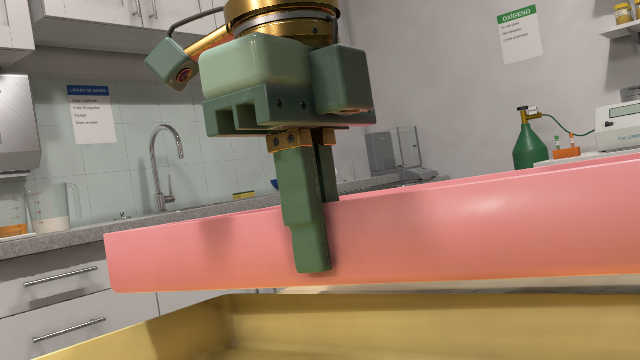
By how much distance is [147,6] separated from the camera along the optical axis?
2.208 meters

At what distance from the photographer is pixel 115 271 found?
1.500 ft

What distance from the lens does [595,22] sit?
2.909 metres

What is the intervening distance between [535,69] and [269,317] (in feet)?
9.797

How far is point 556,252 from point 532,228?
0.59 inches

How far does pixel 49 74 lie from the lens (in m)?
2.217

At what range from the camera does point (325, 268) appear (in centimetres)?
33.1

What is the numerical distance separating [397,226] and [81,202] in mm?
2168

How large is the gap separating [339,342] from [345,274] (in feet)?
0.421

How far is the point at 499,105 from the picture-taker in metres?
3.259

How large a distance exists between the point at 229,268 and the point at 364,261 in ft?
0.348

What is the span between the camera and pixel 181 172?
8.643 ft

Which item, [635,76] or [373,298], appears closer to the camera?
[373,298]

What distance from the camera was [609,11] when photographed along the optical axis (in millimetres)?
2865

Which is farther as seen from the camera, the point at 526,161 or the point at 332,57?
the point at 526,161

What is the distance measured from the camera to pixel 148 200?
2.481 meters

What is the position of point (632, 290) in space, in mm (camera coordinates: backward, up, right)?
(-497, -96, 271)

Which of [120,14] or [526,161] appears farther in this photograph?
[526,161]

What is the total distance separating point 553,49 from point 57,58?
242.1cm

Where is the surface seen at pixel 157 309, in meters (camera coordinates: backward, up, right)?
(-1.777, -0.402, -0.505)

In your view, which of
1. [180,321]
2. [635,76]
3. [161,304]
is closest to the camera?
[180,321]

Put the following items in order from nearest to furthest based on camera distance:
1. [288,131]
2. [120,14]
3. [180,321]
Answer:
[288,131], [180,321], [120,14]

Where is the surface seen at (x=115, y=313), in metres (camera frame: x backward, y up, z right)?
(-1.668, -0.389, -0.596)
